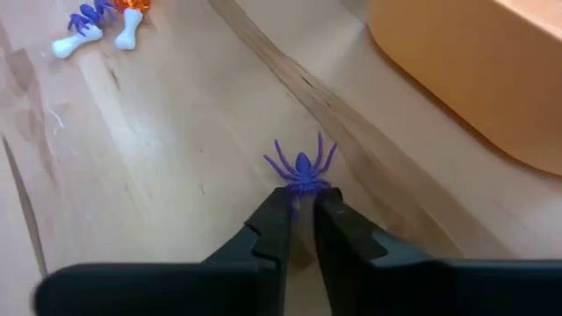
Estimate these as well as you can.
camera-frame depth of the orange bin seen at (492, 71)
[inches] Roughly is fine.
4 inches
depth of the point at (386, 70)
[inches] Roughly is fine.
5 inches
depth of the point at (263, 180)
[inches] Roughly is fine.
5 inches
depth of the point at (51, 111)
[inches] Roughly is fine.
5 inches
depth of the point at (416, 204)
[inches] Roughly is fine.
4 inches
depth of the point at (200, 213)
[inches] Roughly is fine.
4 inches
